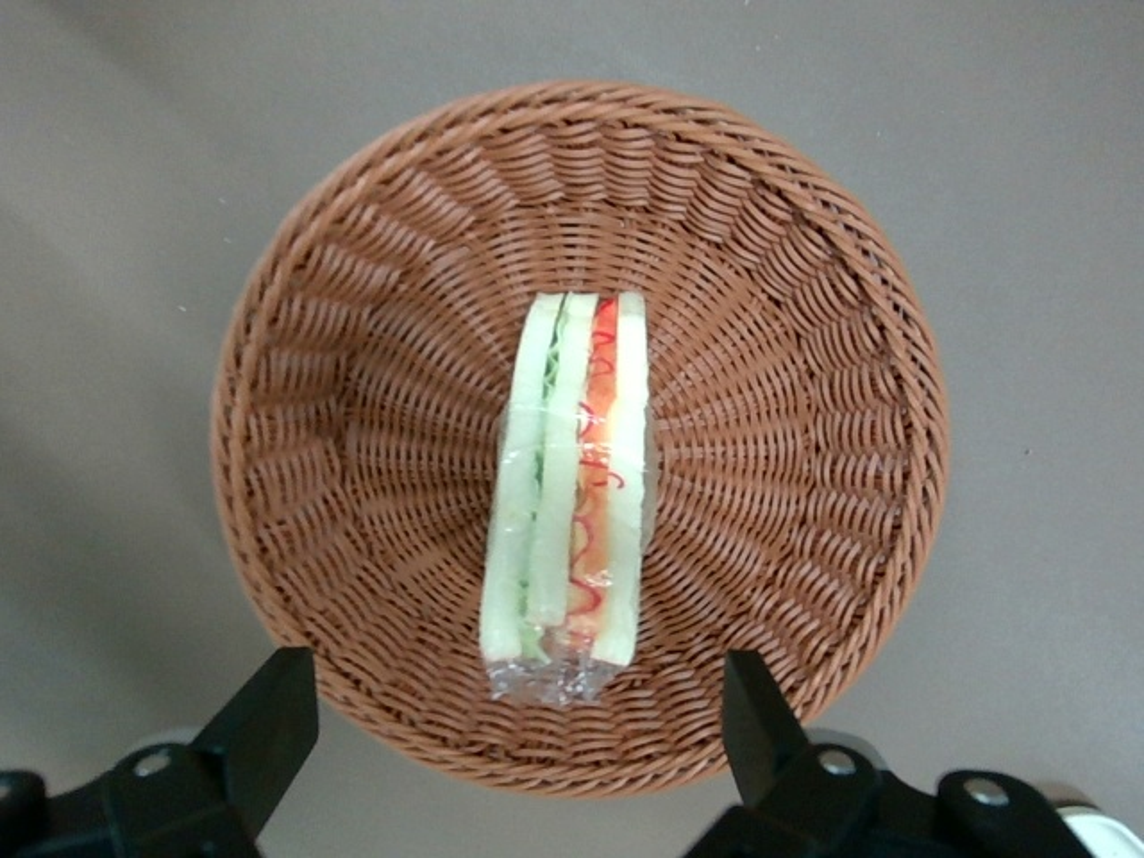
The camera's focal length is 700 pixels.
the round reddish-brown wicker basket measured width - 288mm
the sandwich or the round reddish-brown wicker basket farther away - the round reddish-brown wicker basket
